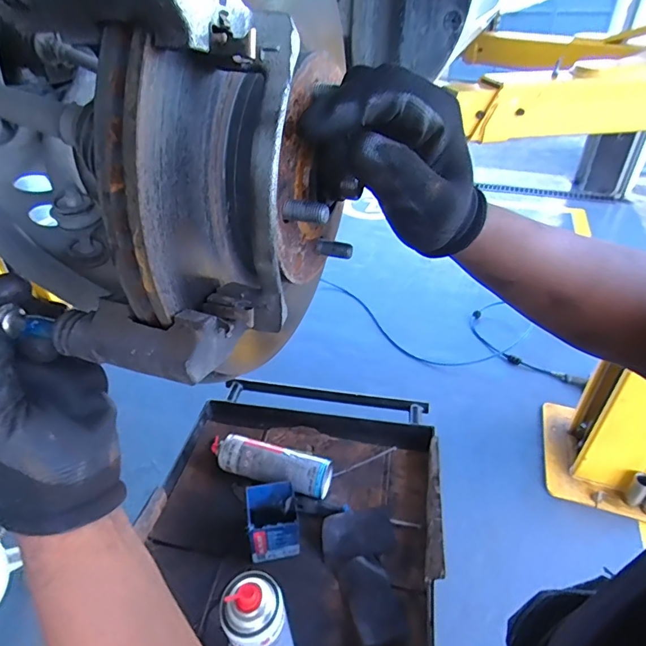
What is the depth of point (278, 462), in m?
0.755
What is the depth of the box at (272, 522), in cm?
68.5
